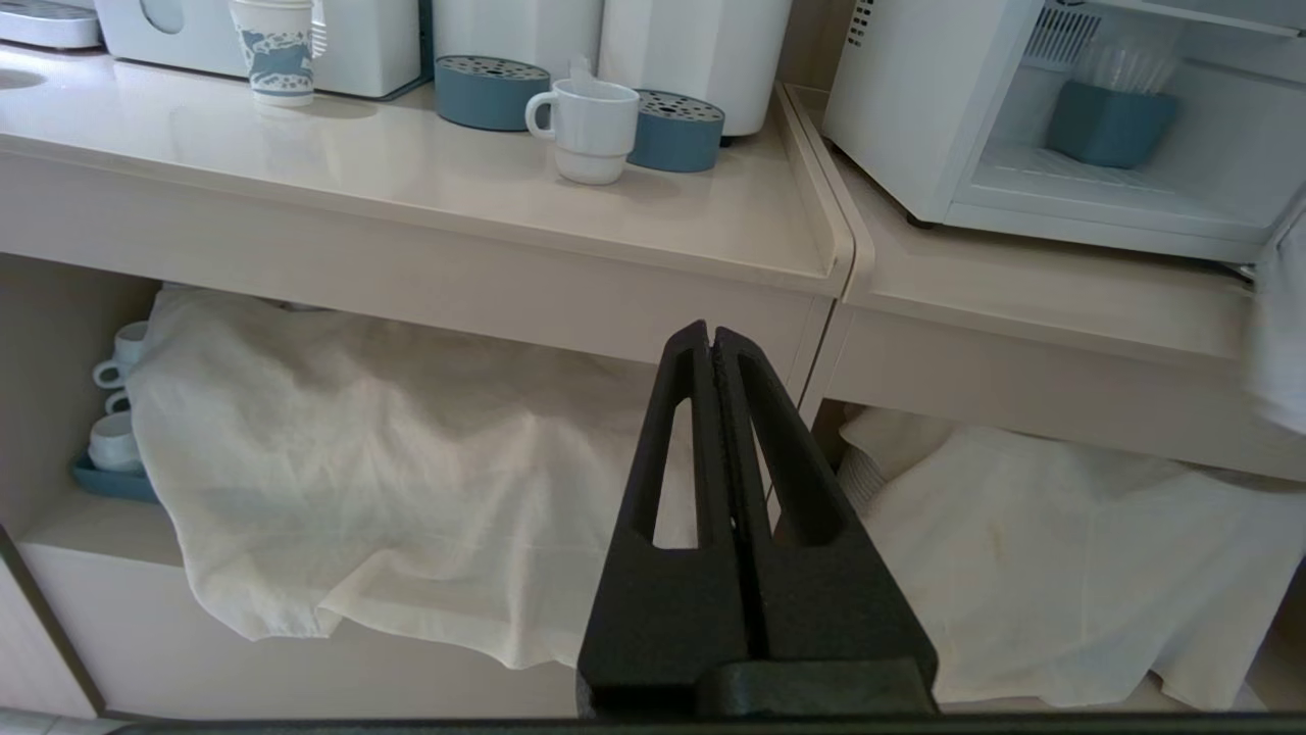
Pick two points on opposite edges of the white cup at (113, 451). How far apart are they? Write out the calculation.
True size ≈ 7.1 cm
Endpoints: (106, 415), (118, 472)
Size in the image = √((118 − 106)² + (472 − 415)²) = 58 px
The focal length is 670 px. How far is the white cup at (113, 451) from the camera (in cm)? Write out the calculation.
Depth = focal length × true size ÷ size in the image = 670 × 7.1 ÷ 58 = 82.0 cm
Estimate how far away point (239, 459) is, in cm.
76.8
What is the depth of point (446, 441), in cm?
74.4
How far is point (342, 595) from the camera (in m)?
0.759
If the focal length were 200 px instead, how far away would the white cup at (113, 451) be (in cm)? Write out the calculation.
Depth = focal length × true size ÷ size in the image = 200 × 7.1 ÷ 58 = 24.5 cm
